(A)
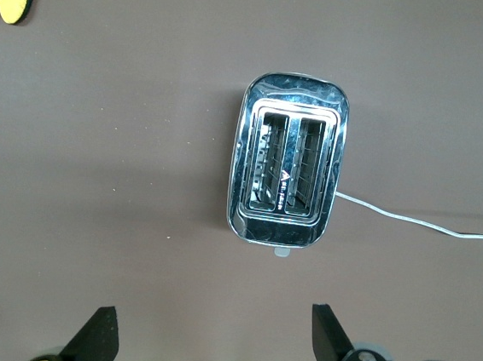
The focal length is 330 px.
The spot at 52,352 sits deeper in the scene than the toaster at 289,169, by 22.5 centimetres.
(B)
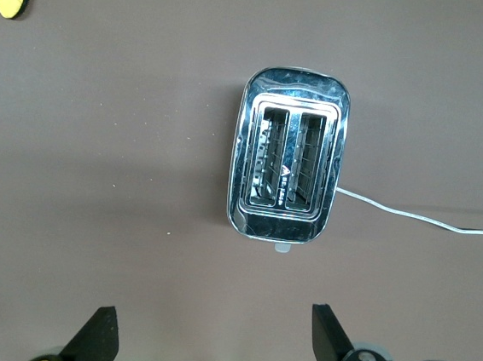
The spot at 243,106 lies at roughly 44.7 centimetres from the camera.
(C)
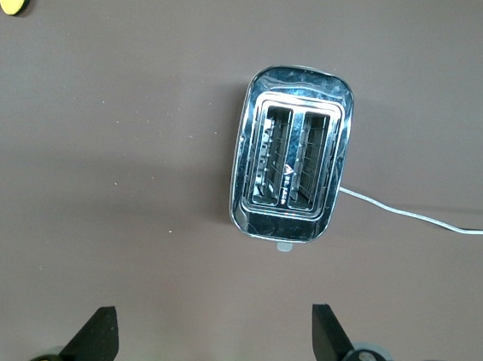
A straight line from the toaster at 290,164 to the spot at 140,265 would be 39.4 centimetres long.
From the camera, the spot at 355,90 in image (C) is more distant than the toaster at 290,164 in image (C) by 16.0 centimetres.
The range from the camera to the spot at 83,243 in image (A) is 65.5 centimetres.
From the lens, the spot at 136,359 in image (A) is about 69.4 centimetres away.
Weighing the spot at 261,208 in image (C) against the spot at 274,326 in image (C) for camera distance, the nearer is the spot at 261,208 in image (C).
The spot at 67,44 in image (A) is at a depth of 60.0 centimetres.
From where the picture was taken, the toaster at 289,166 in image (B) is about 45.9 centimetres away.
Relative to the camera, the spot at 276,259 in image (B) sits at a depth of 67.0 centimetres.
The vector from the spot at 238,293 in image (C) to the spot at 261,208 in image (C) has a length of 29.3 centimetres.
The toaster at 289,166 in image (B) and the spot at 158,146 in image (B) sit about 28.5 centimetres from each other.
